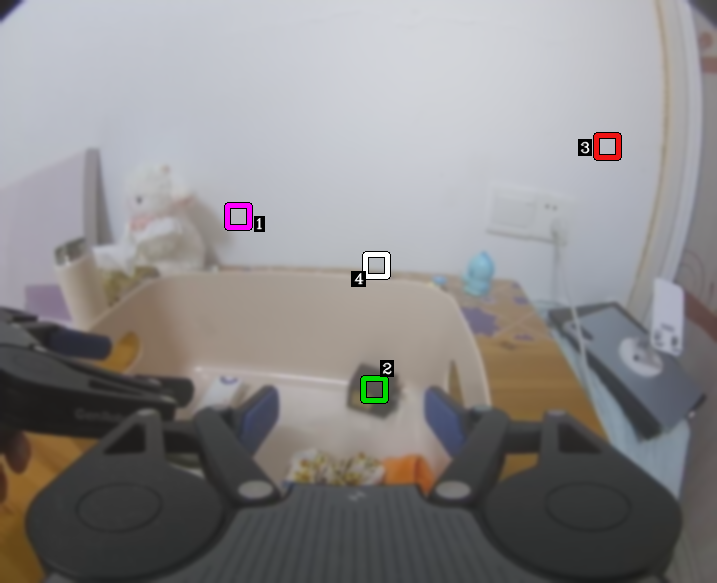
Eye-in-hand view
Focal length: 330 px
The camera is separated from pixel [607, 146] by 43.3 cm.
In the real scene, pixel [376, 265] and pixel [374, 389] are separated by 34.5 cm, point to point.
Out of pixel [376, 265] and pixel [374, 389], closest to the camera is pixel [374, 389].
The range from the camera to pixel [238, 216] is 57.3 cm.
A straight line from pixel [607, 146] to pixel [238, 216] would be 71.5 cm long.
